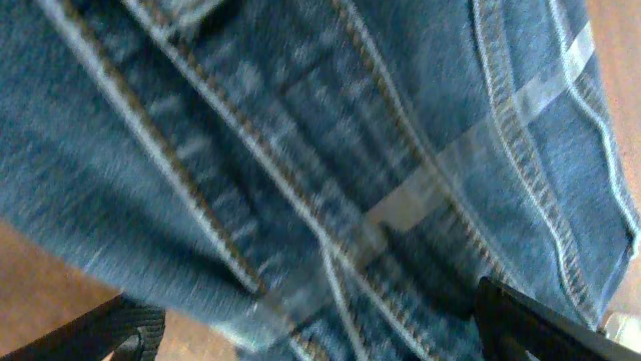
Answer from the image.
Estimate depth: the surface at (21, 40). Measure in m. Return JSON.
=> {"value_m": 0.059}
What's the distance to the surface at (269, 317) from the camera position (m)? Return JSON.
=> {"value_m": 0.088}
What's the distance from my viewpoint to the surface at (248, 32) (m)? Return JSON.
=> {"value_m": 0.072}
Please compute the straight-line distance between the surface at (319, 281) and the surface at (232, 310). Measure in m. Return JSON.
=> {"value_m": 0.024}
